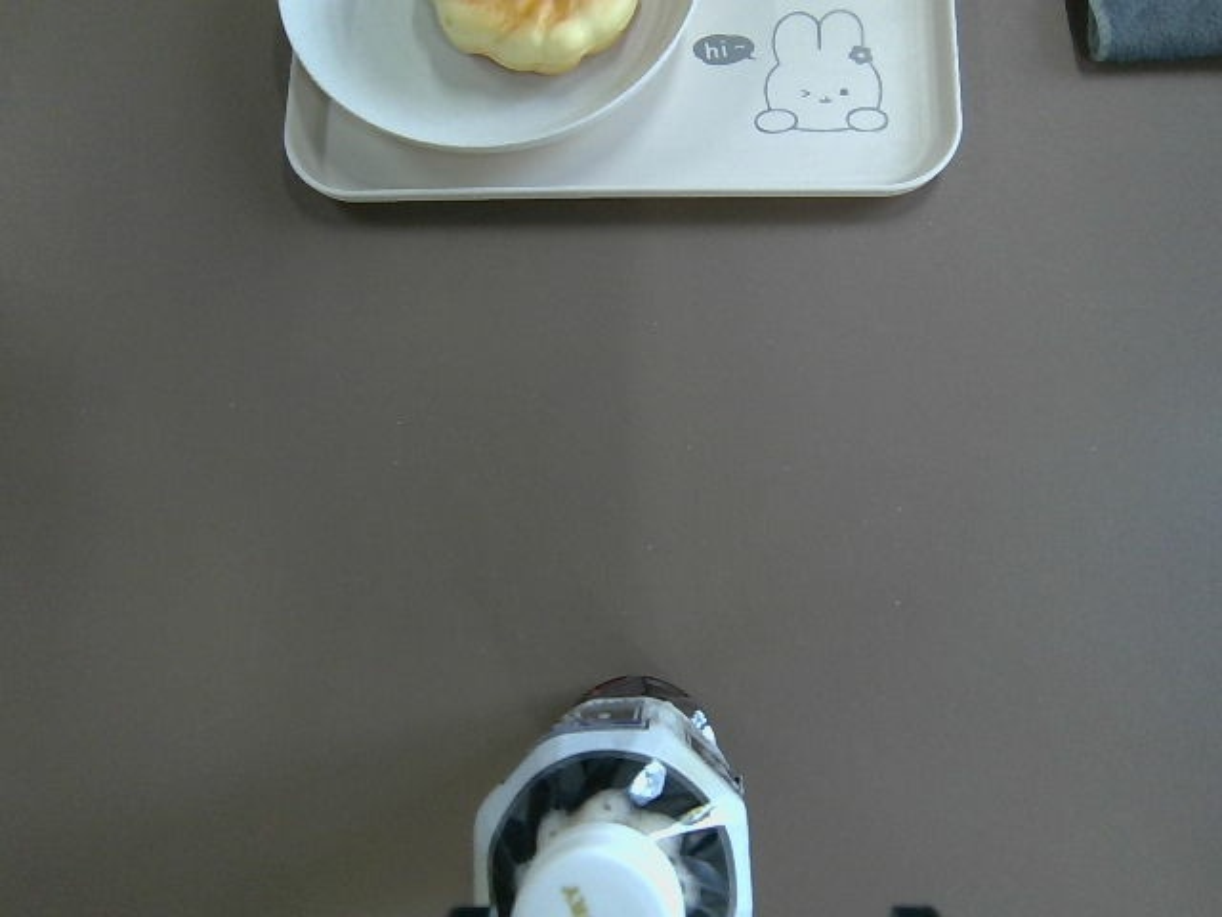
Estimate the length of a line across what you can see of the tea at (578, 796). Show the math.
Real span ~ 5.6 cm
Endpoints: (489, 796), (741, 796)
Span in the image = 741 - 489 = 252 px
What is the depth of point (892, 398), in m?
0.379
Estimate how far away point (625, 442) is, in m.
0.383
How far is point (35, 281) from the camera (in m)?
0.417
